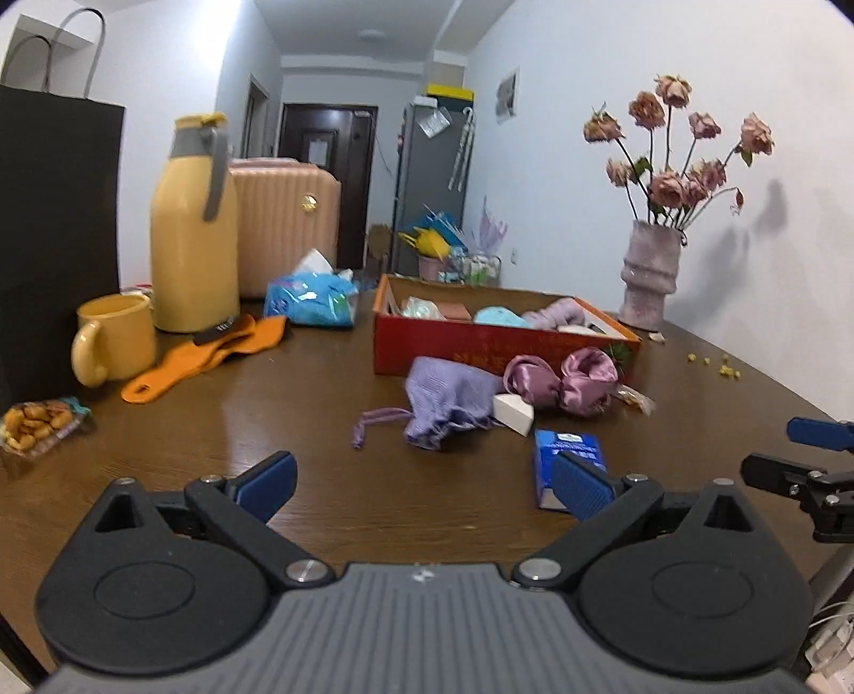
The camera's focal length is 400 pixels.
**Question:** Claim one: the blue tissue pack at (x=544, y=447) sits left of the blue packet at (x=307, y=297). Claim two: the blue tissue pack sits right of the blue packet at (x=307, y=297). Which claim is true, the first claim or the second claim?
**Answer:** The second claim

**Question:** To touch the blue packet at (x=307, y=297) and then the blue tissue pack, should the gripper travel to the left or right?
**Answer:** Right

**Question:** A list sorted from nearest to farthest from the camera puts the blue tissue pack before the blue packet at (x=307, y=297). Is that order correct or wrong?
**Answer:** Correct

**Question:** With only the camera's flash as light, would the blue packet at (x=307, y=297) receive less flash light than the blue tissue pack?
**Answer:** Yes

